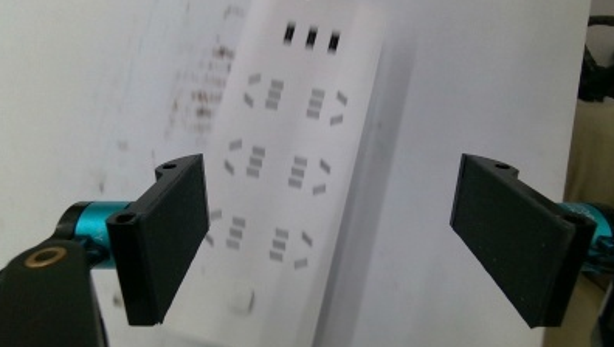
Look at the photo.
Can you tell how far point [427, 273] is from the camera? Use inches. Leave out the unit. 8.2
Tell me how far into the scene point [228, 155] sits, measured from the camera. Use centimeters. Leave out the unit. 19.6
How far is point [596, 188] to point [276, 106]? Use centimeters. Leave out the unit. 31.7
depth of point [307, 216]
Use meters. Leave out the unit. 0.189
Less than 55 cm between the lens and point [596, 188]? yes
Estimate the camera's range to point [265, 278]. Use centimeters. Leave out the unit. 18.5
